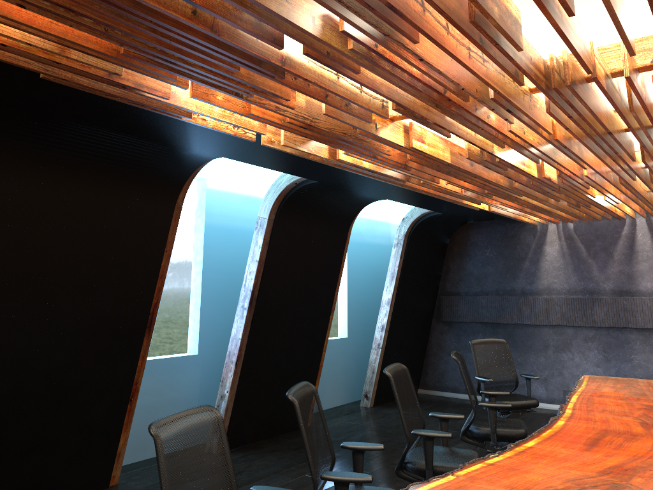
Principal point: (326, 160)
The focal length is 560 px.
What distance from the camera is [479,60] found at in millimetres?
2910

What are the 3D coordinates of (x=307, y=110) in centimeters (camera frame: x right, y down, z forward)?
(-13, -34, 375)

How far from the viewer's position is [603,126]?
3.78 meters

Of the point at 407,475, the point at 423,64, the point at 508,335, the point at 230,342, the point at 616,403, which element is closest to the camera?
the point at 423,64

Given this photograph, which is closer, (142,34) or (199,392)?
(142,34)

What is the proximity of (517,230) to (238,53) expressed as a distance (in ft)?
26.9

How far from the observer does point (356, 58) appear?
2.71 m

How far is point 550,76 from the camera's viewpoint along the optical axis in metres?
3.25

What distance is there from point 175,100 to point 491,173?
3.50 metres

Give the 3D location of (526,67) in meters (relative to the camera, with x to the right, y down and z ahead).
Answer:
(1.02, -0.48, 2.86)

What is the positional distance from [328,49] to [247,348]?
484 cm

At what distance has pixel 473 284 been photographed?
10.0 meters

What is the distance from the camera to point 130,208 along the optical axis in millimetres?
5100

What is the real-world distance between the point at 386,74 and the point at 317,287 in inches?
198

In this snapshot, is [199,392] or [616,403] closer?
[616,403]

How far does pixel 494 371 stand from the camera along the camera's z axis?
703 cm

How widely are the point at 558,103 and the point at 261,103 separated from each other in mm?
1779

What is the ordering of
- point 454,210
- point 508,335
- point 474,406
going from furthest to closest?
point 508,335 → point 454,210 → point 474,406

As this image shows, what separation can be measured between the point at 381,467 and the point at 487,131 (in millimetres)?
4035

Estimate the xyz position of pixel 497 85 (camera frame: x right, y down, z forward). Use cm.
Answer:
(95, -42, 310)

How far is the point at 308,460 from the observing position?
10.7 feet

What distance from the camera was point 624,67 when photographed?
292 cm

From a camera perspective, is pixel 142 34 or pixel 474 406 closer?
pixel 142 34
